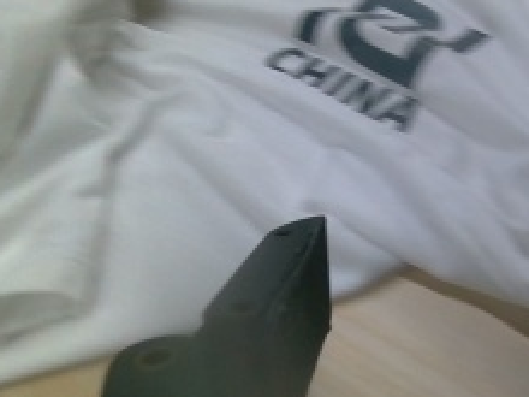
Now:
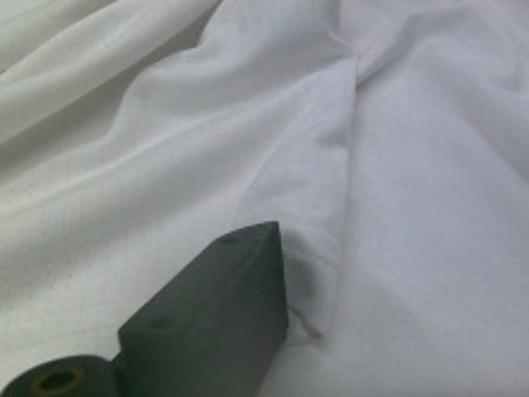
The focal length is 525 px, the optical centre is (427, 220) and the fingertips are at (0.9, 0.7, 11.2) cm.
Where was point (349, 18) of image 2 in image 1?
[110, 108]
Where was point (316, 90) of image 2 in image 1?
[79, 162]
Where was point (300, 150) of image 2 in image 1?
[64, 202]
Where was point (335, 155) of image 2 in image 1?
[91, 202]
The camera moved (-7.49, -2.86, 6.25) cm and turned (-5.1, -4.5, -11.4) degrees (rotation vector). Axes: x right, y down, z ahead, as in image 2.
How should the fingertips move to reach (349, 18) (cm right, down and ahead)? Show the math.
Match in image 1: (110, 108)
Lens distortion: small
Corrected for the turn = (110, 108) rotated by (5.1, 4.5, 11.4) degrees = (188, 8)
Parallax in x = 188 - 349 = -161 px
Pixels from centre = 188 - 427 = -239 px
Depth = (focal length * move right - pixels from centre * move ahead) / parallax = (525 * (-7.49) - (-239) * 6.25) / (-161) = (-3932.25 - (-1493.75)) / (-161) = -2438.5 / (-161) = 15.1 cm
Right of the camera = (x - centre x) * depth / focal length = (349 - 427) * 15.1 / 525 = -2.2 cm
Down from the camera = (y - centre y) * depth / focal length = (18 - 220) * 15.1 / 525 = -5.8 cm
Offset = (right, down, depth) - fingertips = (-2.2, -5.8, 15.1) - (0.9, 0.7, 11.2) = (-3.1, -6.5, 3.9) cm
Between the fingers? no
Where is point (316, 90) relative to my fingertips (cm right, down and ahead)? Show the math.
Match in image 1: (79, 162)
Lens distortion: small
Corrected for the turn = (79, 162) rotated by (5.1, 4.5, 11.4) degrees = (151, 56)
Parallax in x = 151 - 316 = -165 px
Pixels from centre = 151 - 427 = -276 px
Depth = (focal length * move right - pixels from centre * move ahead) / parallax = (525 * (-7.49) - (-276) * 6.25) / (-165) = (-3932.25 - (-1725)) / (-165) = -2207.25 / (-165) = 13.4 cm
Right of the camera = (x - centre x) * depth / focal length = (316 - 427) * 13.4 / 525 = -2.8 cm
Down from the camera = (y - centre y) * depth / focal length = (90 - 220) * 13.4 / 525 = -3.3 cm
Offset = (right, down, depth) - fingertips = (-2.8, -3.3, 13.4) - (0.9, 0.7, 11.2) = (-3.7, -4.0, 2.2) cm
Between the fingers? no
